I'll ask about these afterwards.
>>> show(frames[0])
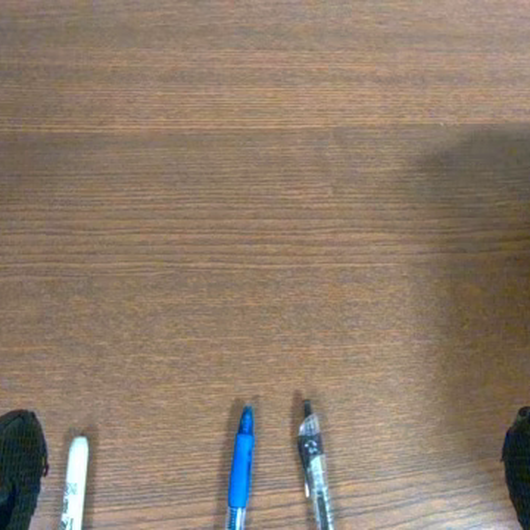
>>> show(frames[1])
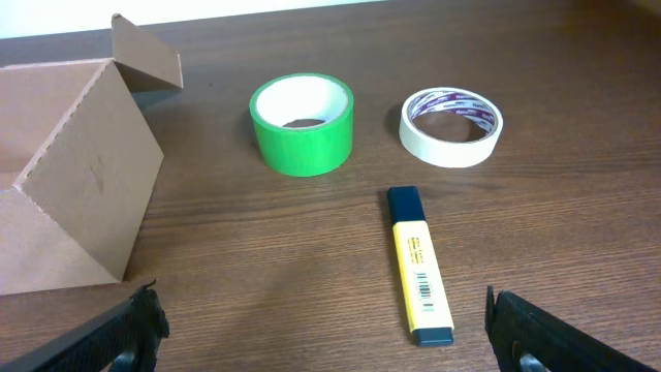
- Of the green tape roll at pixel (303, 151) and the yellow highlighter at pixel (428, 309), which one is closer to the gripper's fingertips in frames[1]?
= yellow highlighter
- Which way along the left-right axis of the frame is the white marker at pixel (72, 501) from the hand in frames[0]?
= left
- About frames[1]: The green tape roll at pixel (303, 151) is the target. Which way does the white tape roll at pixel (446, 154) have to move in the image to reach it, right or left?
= left
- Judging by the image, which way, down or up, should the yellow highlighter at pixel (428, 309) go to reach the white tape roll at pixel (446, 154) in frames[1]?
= up
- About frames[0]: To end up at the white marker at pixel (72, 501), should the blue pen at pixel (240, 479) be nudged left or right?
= left
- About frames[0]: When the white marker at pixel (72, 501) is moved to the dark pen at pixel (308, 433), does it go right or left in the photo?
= right
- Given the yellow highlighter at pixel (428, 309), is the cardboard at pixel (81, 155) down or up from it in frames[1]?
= up
